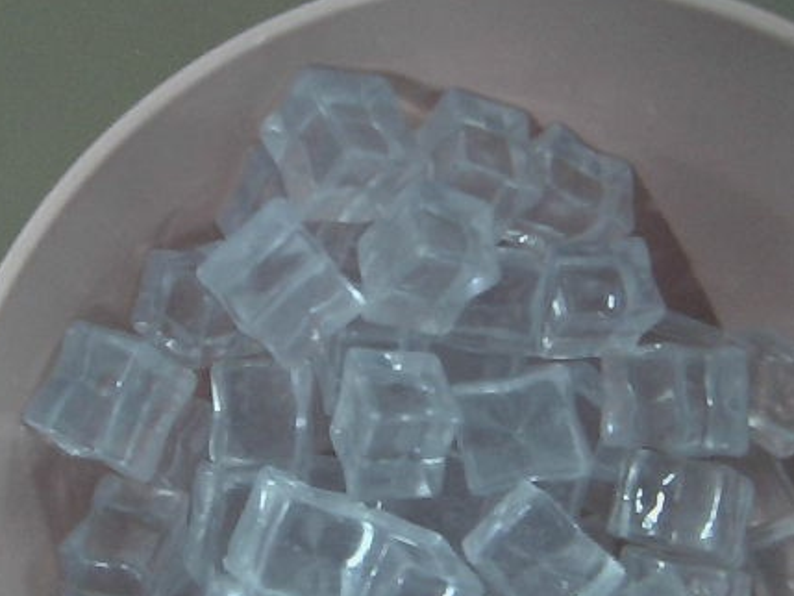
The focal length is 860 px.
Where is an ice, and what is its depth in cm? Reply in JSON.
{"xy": [110, 400], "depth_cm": 17.0}
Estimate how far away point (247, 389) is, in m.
0.176
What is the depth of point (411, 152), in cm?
16.9
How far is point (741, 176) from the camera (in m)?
0.175
